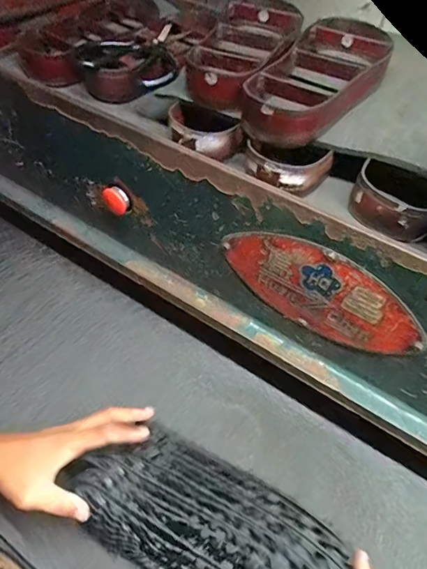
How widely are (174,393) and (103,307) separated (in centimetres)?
19.1

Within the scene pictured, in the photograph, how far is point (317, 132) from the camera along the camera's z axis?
392 mm

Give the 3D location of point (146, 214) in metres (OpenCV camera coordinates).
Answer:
(-0.090, -0.094, 0.524)

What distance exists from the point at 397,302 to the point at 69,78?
495 mm

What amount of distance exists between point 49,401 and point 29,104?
1.296 ft

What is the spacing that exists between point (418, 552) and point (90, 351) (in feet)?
1.646

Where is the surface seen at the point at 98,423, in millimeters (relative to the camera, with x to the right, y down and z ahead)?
(-127, 154, 435)

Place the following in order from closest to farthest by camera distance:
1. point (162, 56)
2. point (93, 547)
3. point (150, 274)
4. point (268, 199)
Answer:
point (268, 199)
point (93, 547)
point (162, 56)
point (150, 274)

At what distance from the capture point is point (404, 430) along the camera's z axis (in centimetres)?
45.3

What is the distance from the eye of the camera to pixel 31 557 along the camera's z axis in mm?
470

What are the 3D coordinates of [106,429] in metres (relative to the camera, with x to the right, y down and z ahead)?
(-0.117, 0.158, 0.429)

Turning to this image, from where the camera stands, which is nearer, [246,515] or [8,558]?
[246,515]

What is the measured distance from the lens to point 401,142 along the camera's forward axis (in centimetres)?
39.5

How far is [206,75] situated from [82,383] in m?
0.435

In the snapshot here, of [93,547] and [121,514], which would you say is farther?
[93,547]

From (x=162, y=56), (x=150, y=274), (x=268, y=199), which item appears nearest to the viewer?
(x=268, y=199)

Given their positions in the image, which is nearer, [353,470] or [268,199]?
[268,199]

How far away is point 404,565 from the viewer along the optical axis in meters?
0.460

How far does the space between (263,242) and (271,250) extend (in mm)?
13

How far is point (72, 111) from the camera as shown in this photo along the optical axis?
467 mm

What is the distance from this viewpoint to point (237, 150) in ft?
1.474

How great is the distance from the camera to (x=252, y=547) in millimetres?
374

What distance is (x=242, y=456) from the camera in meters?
0.531
